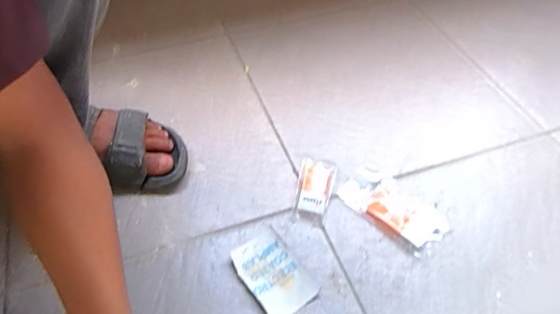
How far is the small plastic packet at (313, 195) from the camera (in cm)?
52.1
